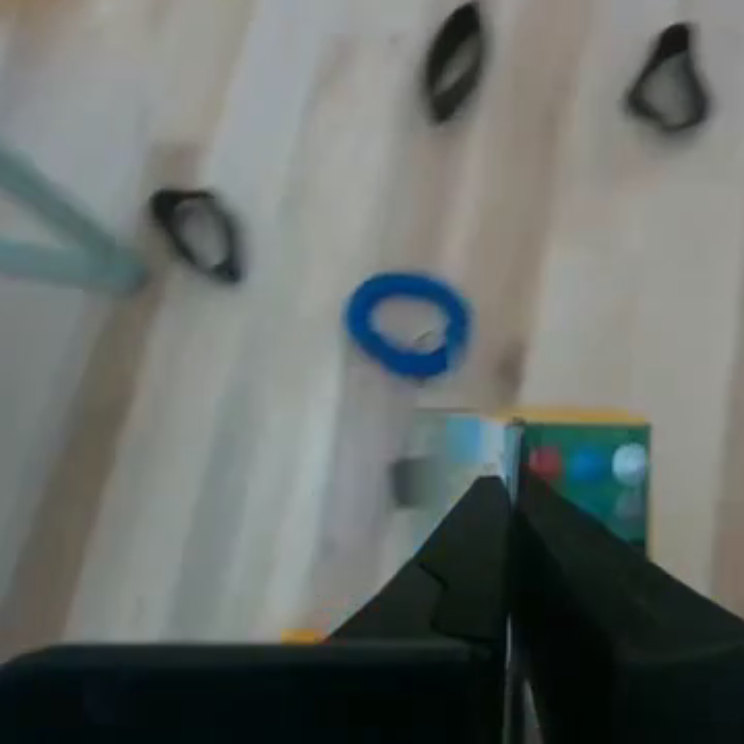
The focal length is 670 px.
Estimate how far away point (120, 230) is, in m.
0.33
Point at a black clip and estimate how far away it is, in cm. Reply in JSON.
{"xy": [678, 114], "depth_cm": 31.2}
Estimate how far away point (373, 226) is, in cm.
32.0
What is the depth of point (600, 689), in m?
0.06
